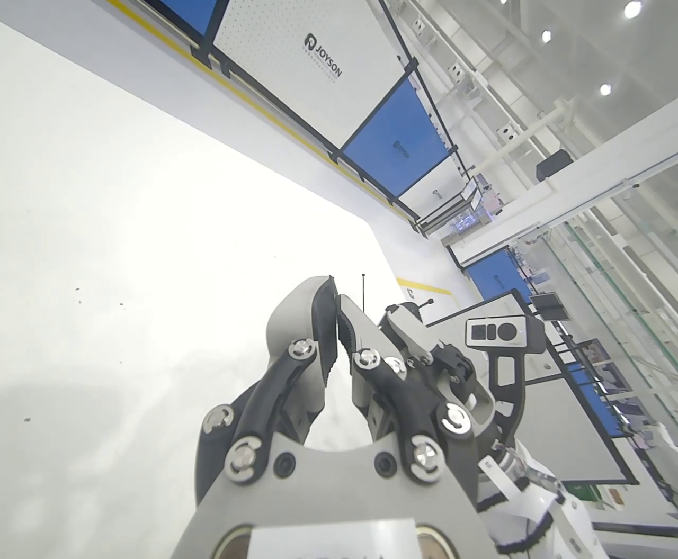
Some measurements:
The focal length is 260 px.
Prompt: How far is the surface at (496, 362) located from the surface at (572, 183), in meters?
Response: 4.30 metres

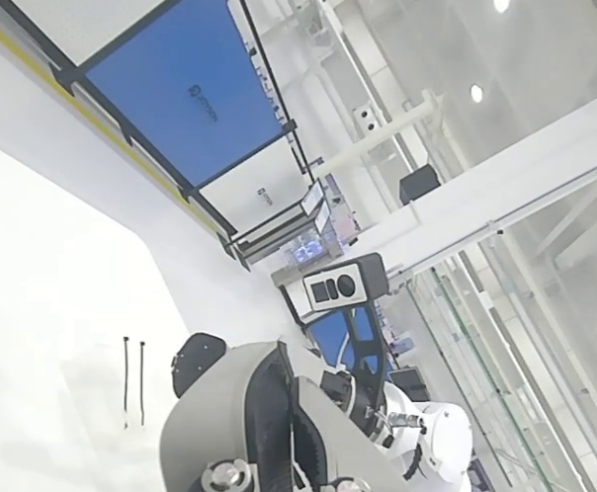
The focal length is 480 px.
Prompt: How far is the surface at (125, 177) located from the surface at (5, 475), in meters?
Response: 2.51 metres

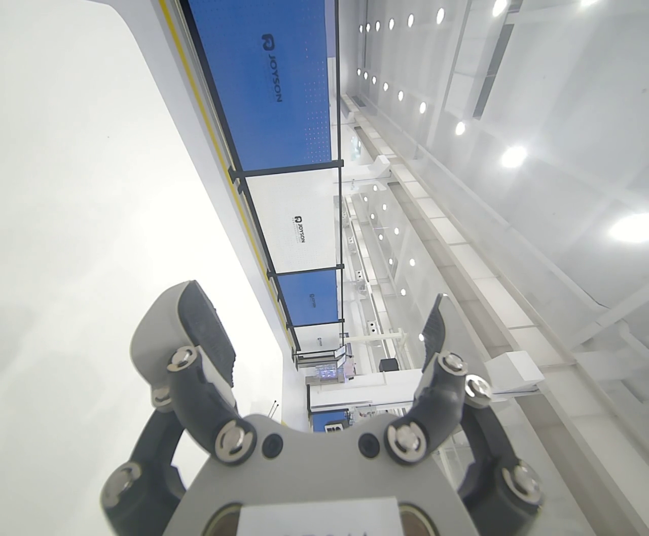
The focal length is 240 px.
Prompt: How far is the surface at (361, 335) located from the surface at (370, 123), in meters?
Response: 5.90 metres

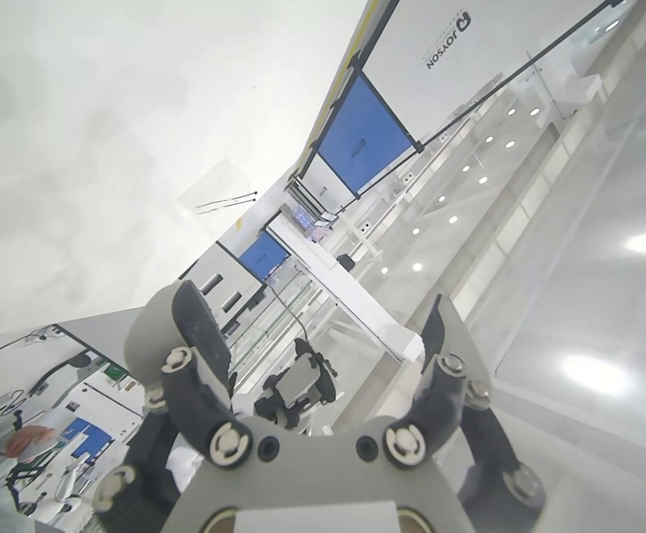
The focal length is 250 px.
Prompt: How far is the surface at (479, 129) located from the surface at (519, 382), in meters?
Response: 5.16 metres

